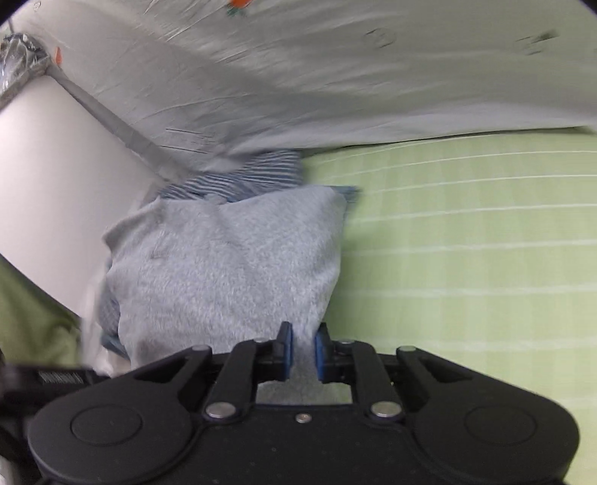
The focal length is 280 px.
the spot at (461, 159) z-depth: 30.2 centimeters
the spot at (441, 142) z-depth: 33.8 centimeters
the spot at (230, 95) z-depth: 42.2 centimeters
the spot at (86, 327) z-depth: 42.3 centimeters
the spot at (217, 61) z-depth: 36.4 centimeters
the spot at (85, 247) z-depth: 46.9 centimeters
